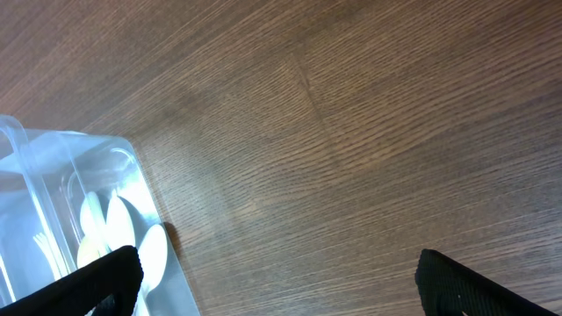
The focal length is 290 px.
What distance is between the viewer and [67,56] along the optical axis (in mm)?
287

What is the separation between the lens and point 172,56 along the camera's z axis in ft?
0.814

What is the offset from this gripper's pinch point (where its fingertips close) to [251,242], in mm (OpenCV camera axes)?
(-22, 36, 140)

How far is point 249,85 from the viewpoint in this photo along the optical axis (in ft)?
0.746

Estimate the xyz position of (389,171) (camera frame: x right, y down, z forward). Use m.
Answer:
(0.077, 0.010, 0.198)

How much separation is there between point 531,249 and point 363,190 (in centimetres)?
10.6

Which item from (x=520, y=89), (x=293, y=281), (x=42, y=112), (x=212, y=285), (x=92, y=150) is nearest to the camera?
(x=520, y=89)

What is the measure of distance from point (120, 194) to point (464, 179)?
11.35 inches

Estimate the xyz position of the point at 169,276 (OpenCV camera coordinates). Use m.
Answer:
(-0.101, 0.110, 0.262)

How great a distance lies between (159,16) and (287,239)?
0.727ft

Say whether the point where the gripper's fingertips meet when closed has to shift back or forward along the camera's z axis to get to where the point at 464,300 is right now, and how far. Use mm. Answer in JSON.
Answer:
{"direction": "back", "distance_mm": 23}

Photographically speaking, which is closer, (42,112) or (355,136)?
(355,136)

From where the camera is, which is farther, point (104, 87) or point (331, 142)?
point (104, 87)

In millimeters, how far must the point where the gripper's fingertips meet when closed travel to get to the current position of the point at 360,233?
129

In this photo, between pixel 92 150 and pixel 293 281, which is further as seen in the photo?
pixel 92 150

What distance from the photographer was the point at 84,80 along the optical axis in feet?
0.923

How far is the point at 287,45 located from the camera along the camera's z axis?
216mm

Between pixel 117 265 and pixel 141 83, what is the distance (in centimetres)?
21.8

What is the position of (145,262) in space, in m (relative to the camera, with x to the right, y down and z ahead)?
(-0.123, 0.098, 0.263)

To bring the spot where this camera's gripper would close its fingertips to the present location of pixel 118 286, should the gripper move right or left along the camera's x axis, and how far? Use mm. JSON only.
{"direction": "left", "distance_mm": 46}

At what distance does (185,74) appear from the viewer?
245 millimetres

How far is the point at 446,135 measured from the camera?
18.6cm

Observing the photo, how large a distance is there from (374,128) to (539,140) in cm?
9.6

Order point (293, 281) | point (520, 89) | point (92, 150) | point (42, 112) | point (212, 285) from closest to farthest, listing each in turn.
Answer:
point (520, 89), point (293, 281), point (212, 285), point (92, 150), point (42, 112)

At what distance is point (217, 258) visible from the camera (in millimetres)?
246

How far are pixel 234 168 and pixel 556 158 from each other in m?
0.213

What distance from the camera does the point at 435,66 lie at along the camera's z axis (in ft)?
0.610
